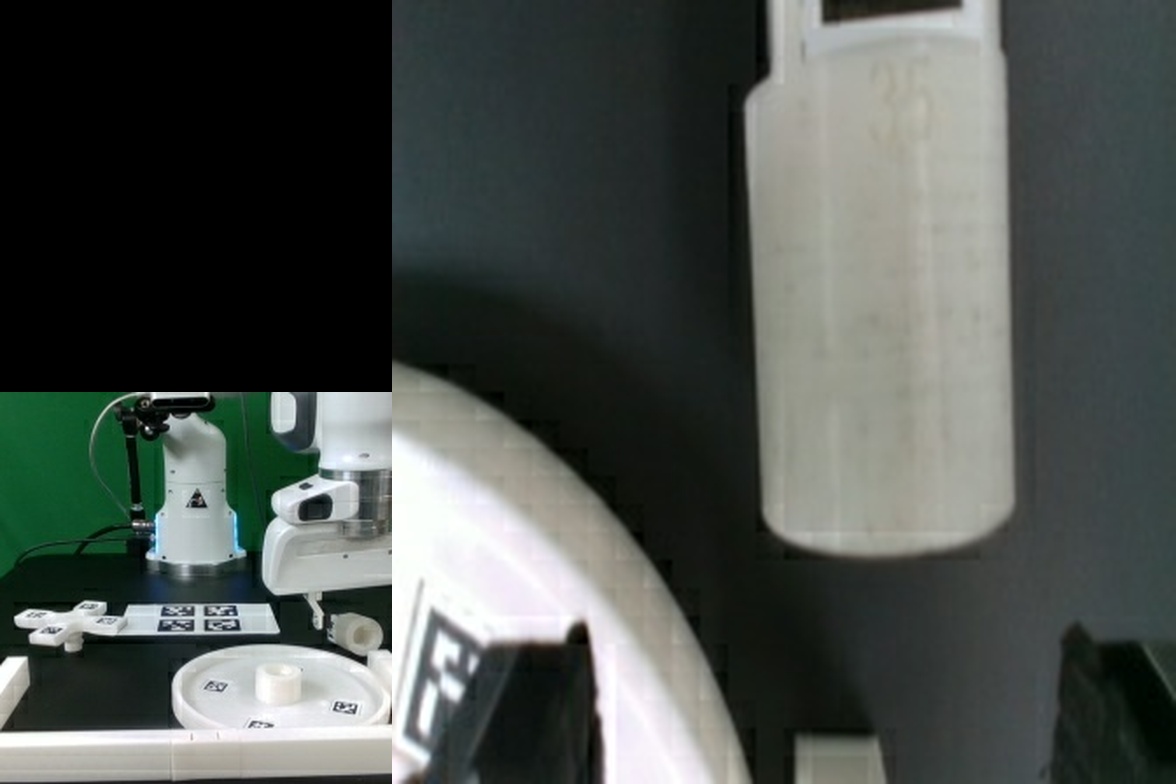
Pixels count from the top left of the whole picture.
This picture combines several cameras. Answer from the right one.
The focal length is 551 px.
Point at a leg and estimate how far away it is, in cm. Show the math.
Pixel: (883, 299)
Edge pixels: (755, 279), (1011, 275)
Apparent size = √((1011 − 755)² + (279 − 275)²) = 256 px
Physical size ≈ 3.7 cm
Depth = focal length × physical size / apparent size = 551 × 3.7 / 256 = 8.0 cm
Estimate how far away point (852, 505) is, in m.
0.075
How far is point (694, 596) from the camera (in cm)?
12.6
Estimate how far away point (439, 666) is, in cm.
12.1
